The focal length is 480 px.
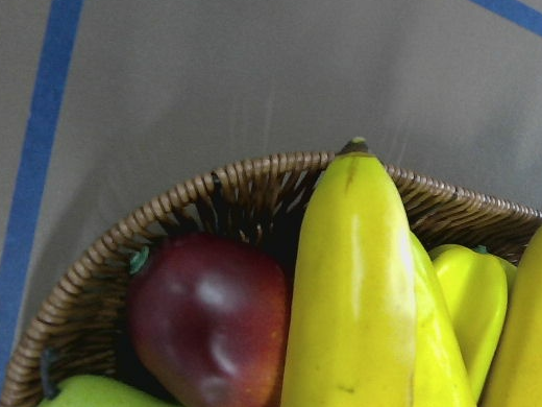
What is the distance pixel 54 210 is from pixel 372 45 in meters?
0.15

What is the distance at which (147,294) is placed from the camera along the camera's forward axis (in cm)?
16.3

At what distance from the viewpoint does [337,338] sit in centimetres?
14.5

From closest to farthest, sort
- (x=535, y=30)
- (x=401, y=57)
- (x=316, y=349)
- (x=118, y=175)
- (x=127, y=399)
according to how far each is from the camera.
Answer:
(x=316, y=349), (x=127, y=399), (x=118, y=175), (x=401, y=57), (x=535, y=30)

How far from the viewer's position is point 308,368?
143 millimetres

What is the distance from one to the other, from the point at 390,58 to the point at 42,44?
14.7 cm

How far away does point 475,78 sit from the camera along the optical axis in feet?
0.80

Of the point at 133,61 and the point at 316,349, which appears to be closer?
the point at 316,349

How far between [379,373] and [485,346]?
74 millimetres

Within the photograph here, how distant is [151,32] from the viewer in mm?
190

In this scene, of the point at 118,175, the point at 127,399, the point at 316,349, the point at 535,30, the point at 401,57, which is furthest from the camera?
the point at 535,30

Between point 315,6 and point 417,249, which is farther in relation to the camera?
point 315,6

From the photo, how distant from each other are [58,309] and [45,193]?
52 millimetres

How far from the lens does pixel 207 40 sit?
0.20 metres

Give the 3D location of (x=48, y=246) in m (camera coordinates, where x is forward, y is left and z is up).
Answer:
(0.198, 0.090, -0.018)

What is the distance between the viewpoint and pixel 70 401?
0.17m

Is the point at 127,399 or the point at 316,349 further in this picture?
the point at 127,399

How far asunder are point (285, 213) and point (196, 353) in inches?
2.97

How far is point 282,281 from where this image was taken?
175 millimetres

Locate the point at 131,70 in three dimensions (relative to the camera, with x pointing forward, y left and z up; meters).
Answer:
(0.191, 0.054, 0.052)

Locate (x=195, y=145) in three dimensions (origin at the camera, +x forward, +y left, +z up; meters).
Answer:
(0.207, 0.032, 0.025)

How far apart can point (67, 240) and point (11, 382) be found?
0.06m

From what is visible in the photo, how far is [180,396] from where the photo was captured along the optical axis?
17.1 centimetres
